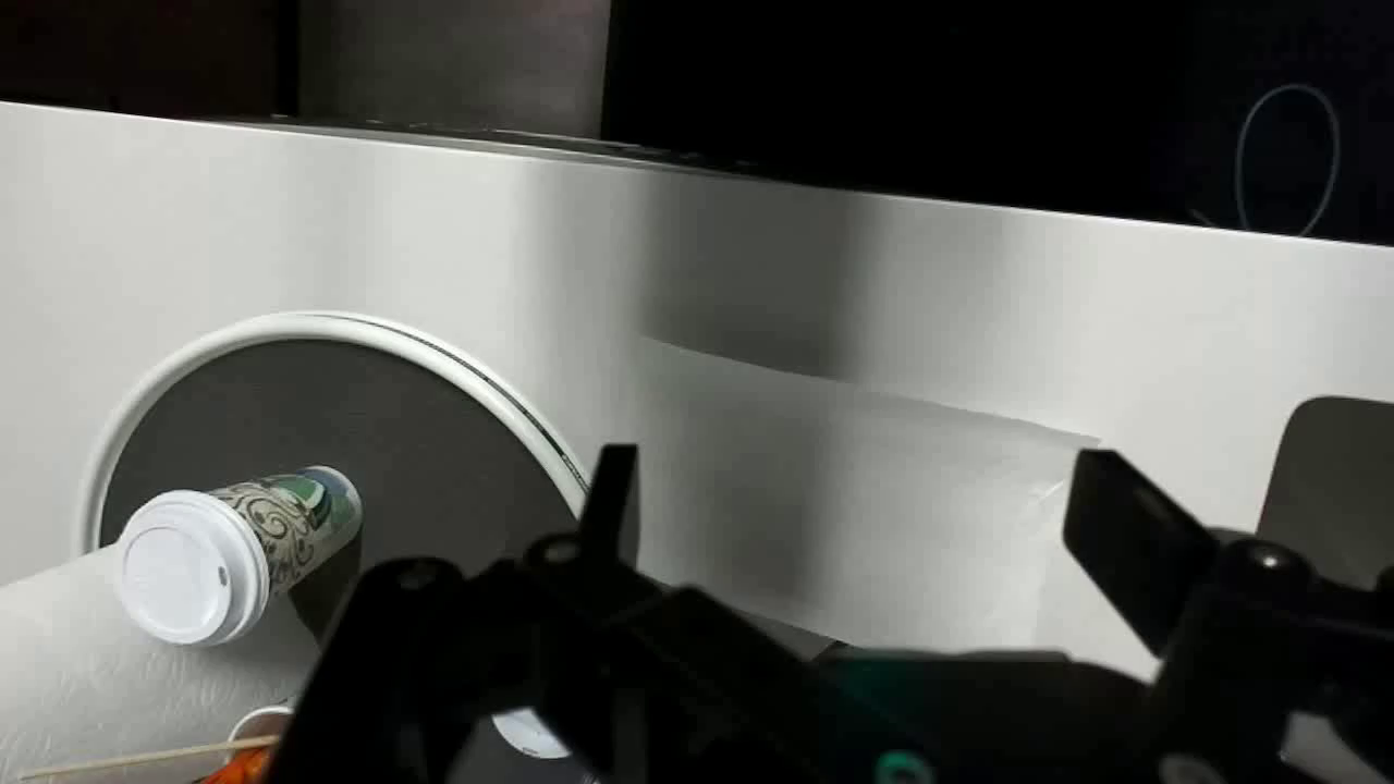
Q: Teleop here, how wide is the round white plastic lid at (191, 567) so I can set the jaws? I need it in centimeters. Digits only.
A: 8.1
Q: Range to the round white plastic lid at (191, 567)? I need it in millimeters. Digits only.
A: 436
